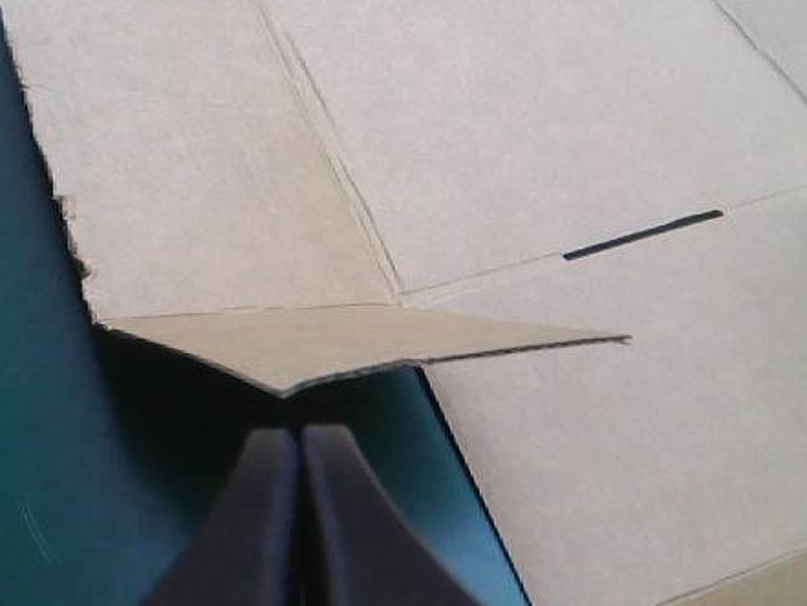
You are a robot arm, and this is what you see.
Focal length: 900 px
Say the depth of the box @ (535, 83). Use a full sentence.
Seen from the camera, the box @ (535, 83) lies at a depth of 33.8 centimeters.
what in-plane offset gets the end effector aligned with the box @ (535, 83) in the wrist cam view
Use a full sentence.
To aim the arm at the box @ (535, 83), jog it 9.2 centimeters to the right and 1.3 centimeters up.
